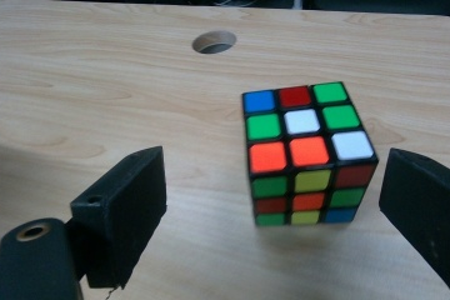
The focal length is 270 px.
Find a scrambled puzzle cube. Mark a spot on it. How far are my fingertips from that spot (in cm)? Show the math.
Where the fingertips would meet: pixel (267, 165), depth ≈ 11.2 cm
Scrambled puzzle cube: pixel (313, 159), depth ≈ 11.8 cm
Ahead = object depth - fingertip depth = 11.8 - 11.2 = 0.6 cm
Right of the fingertips ≈ 2.0 cm
Down from the fingertips ≈ -0.2 cm
Total distance = √(ahead² + right² + down²) = √(0.6² + 2.0² + (-0.2)²) = 2.1 cm
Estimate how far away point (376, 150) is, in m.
0.184
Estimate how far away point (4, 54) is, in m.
0.336
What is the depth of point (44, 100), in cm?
26.4
